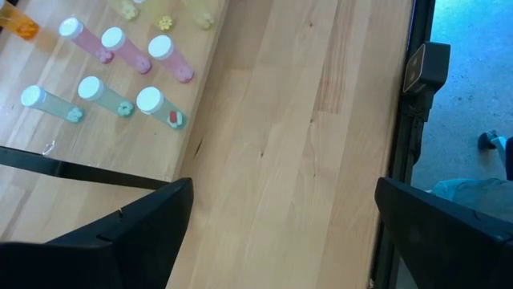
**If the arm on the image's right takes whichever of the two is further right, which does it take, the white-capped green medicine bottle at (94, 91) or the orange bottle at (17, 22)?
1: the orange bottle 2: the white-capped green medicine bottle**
2

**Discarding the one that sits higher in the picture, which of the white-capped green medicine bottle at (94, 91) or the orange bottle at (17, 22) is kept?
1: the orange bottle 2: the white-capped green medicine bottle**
2

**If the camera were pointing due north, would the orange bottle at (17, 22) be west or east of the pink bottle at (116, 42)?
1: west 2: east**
1

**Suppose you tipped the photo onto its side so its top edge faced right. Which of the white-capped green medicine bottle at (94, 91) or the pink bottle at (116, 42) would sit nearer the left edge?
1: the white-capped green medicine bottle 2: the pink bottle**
1

